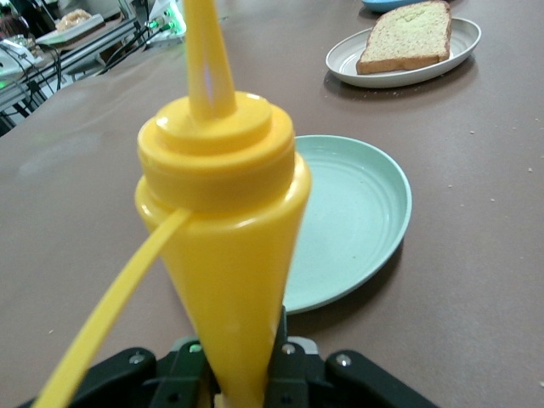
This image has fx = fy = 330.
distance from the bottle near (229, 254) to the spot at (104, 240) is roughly 31 cm
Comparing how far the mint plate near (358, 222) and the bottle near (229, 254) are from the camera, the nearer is the bottle.
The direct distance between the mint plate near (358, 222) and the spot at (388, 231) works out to 3 cm.
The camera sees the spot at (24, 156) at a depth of 60 cm.
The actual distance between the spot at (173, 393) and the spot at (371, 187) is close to 23 cm.
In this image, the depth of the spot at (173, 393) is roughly 9 cm.
